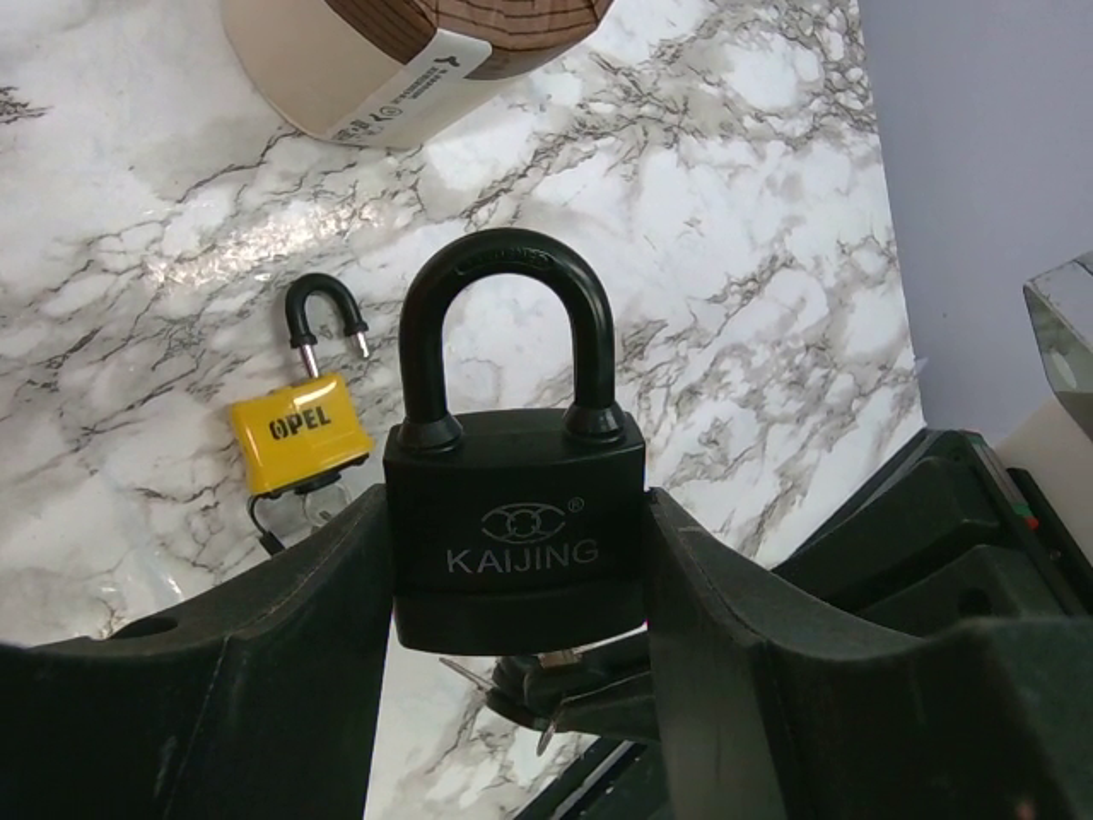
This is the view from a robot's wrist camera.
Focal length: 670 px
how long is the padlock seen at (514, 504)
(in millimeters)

Approx. 84 mm.

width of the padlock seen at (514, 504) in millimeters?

Approx. 51 mm.

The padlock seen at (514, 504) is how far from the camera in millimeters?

Approx. 130 mm.

